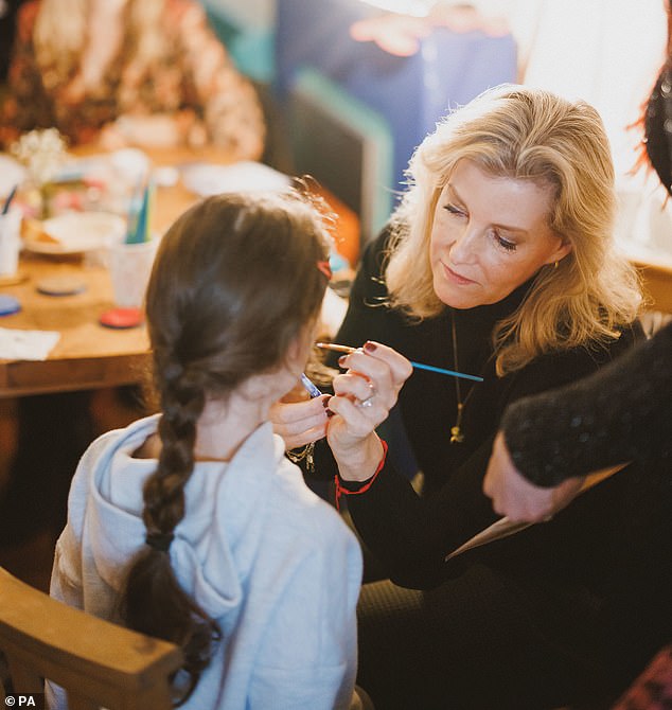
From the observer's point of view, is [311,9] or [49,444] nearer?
[49,444]

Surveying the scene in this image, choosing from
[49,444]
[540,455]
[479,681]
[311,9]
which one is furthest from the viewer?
[311,9]

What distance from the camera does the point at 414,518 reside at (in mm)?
1209

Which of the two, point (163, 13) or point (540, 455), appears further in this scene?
point (163, 13)

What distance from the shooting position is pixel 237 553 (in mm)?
874

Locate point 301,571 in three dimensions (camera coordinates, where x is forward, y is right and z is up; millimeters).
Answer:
(858, -38, -242)

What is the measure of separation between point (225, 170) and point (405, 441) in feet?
4.28

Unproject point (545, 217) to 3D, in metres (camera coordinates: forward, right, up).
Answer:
(1.26, 0.34, 0.22)

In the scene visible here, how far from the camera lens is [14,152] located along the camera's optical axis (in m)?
2.40

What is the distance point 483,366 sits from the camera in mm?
1426

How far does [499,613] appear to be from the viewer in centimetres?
133

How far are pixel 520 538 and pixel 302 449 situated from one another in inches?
16.7

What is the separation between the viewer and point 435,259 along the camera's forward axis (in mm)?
1365

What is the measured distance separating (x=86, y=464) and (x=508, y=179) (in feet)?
2.53

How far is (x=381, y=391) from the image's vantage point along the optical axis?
1.07 metres

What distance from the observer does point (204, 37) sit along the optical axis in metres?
3.25

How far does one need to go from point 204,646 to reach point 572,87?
1702 millimetres

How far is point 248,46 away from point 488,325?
229cm

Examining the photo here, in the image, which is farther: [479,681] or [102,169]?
[102,169]

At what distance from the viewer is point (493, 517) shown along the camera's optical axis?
1228mm

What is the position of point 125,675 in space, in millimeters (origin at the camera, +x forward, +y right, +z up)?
(673, -184, -281)

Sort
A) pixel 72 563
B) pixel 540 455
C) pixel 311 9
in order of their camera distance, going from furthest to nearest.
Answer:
1. pixel 311 9
2. pixel 72 563
3. pixel 540 455

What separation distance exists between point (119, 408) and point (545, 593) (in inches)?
59.0
